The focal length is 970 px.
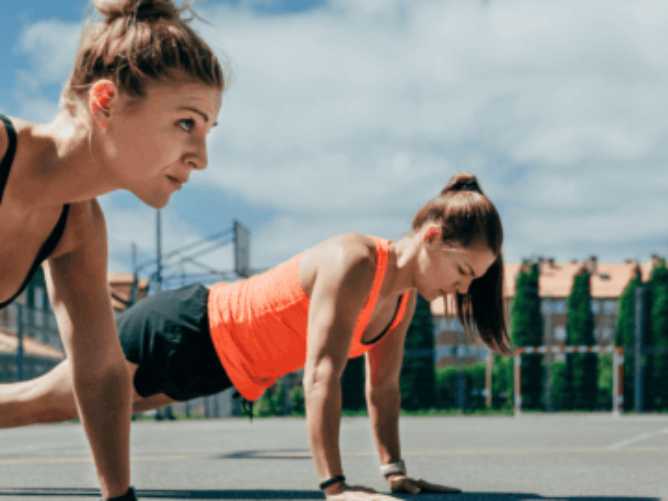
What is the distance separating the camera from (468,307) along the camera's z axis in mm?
3996

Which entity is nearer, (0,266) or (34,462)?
(0,266)

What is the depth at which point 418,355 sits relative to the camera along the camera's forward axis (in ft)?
110

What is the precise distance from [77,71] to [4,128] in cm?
21

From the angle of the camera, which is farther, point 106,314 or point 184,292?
point 184,292

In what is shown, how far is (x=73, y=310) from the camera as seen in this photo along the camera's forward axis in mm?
2561

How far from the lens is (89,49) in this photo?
7.11 feet

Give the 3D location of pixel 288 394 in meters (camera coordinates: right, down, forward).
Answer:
(-1.40, 4.43, 29.96)

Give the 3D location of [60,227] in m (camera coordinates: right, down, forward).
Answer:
(-0.68, -0.06, 2.42)

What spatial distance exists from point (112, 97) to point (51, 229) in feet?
1.49

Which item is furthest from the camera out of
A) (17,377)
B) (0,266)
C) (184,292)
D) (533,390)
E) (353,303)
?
(533,390)

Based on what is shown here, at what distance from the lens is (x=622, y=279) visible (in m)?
79.4

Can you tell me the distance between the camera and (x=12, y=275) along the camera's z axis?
2438 millimetres

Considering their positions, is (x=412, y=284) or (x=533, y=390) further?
(x=533, y=390)

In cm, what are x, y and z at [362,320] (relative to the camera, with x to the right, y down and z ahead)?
(11, 27, 377)

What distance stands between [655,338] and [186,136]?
42.6 meters

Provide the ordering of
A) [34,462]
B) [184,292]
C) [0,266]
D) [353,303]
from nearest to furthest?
[0,266] → [353,303] → [184,292] → [34,462]

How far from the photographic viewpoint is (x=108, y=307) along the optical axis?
2.57 metres

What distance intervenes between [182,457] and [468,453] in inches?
79.6

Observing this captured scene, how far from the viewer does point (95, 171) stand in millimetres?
2227

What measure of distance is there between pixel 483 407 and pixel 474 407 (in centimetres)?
59

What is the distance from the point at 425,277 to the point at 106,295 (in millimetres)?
1445

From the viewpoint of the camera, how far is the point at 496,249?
11.8 feet
